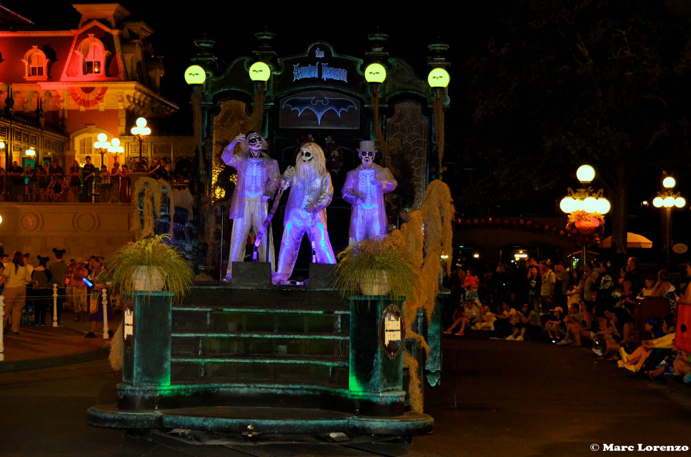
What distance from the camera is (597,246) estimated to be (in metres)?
31.2

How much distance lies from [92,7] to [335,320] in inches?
1293

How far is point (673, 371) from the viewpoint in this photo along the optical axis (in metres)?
13.3

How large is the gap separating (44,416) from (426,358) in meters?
4.68

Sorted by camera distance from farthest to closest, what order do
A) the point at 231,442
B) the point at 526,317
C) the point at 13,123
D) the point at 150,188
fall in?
the point at 13,123 → the point at 526,317 → the point at 150,188 → the point at 231,442

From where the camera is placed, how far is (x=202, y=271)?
49.1 ft

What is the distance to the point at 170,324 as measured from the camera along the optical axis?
931 cm

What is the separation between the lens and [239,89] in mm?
15789

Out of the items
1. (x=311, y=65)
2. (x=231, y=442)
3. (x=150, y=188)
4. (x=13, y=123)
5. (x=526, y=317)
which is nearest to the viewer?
(x=231, y=442)

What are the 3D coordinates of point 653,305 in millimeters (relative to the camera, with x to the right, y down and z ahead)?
(5055, 1274, 14656)

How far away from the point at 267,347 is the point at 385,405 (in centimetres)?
158

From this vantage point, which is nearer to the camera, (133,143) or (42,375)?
(42,375)

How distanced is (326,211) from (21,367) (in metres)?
5.53

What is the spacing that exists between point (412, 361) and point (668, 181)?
46.5ft

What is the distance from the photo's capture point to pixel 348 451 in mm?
8391

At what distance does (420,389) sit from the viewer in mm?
9938

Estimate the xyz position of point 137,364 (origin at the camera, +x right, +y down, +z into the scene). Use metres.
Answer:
(-2.12, 1.39, 9.12)

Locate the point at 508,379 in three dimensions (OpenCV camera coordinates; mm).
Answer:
(2517, 2335, 13812)

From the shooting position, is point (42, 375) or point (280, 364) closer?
point (280, 364)

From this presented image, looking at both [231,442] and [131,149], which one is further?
[131,149]

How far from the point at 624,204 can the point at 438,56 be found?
14.2 meters

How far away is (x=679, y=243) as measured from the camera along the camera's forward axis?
35.8 metres

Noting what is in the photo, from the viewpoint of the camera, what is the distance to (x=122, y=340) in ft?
31.1
